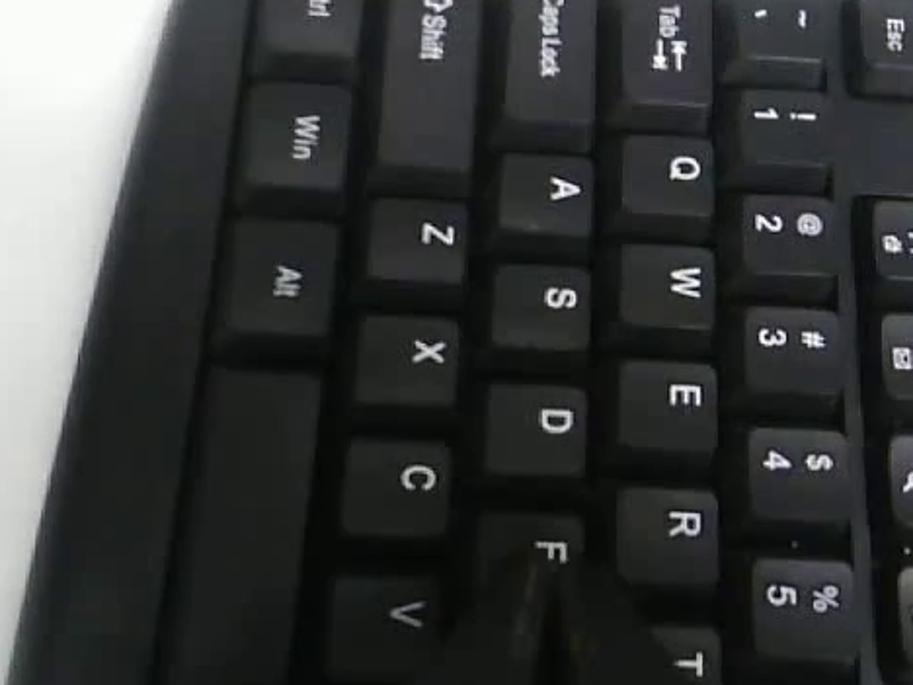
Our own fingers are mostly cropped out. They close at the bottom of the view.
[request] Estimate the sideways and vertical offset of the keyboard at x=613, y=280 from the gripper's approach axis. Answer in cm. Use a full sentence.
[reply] In the gripper's own frame, pointing the fingers straight at the keyboard at x=613, y=280 calls for a shift of 1.0 cm to the right and 4.1 cm up.
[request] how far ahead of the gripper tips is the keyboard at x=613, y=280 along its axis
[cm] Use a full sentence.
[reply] The along-axis distance from the fingertips to the keyboard at x=613, y=280 works out to 4.2 cm.
